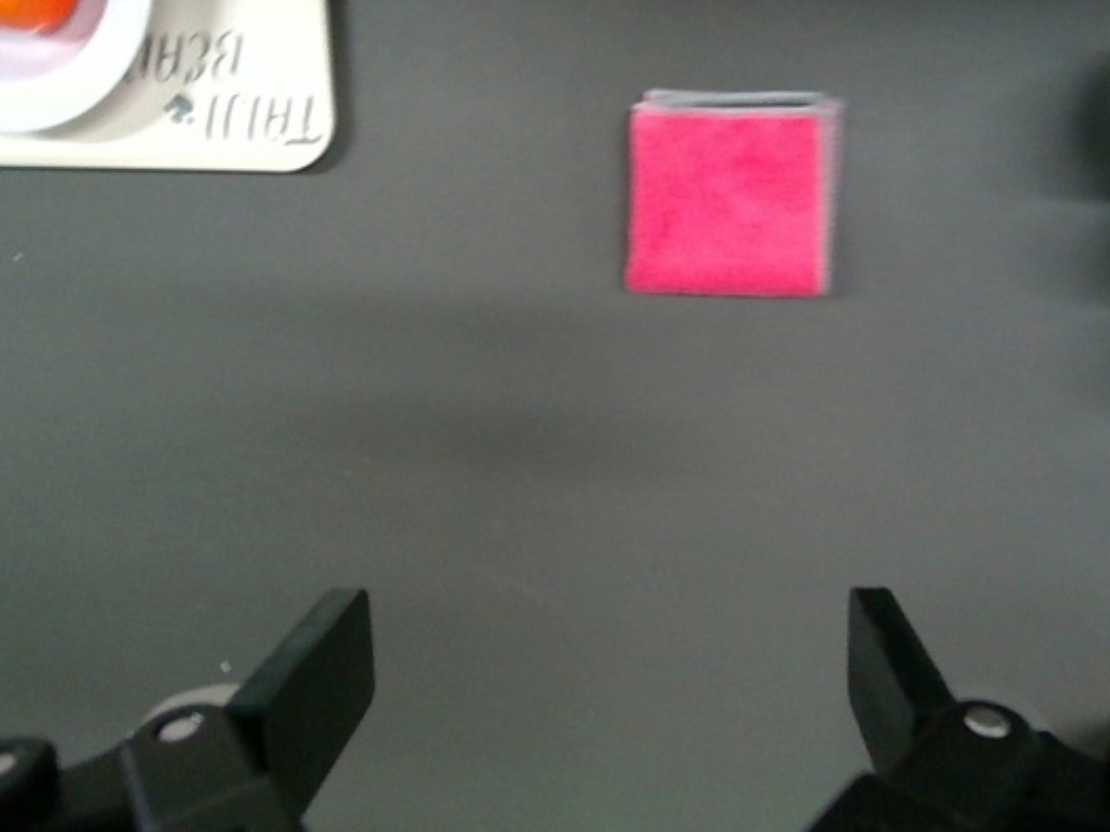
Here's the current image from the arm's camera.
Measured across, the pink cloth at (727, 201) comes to 12.3 cm.
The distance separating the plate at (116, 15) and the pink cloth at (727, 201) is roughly 38.9 cm.
